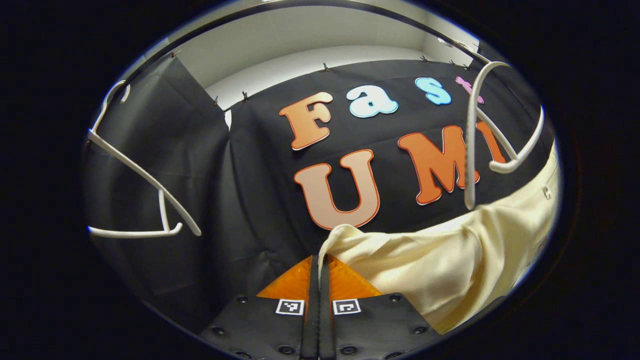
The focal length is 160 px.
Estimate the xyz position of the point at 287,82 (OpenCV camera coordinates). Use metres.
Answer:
(-0.210, -0.720, 0.824)

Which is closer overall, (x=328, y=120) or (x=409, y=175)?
(x=409, y=175)

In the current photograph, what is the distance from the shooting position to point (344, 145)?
2.126 ft

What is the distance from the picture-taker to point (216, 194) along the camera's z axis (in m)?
0.60

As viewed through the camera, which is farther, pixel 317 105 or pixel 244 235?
pixel 317 105

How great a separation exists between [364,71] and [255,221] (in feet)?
3.52

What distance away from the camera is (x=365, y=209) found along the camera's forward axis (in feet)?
1.97

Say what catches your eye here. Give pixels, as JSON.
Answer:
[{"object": "garment", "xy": [450, 260]}]

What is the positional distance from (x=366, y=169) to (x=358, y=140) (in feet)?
0.47

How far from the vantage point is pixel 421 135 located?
549mm

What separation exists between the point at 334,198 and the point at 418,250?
49.8cm

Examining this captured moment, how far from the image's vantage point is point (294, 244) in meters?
0.67

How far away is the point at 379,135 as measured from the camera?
610 mm

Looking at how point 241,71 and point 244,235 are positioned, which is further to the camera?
point 241,71

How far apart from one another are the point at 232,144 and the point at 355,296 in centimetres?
97.3

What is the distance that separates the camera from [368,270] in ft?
0.51

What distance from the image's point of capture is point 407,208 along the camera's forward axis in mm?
559

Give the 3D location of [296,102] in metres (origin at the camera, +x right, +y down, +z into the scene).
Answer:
(-0.128, -0.481, 0.753)
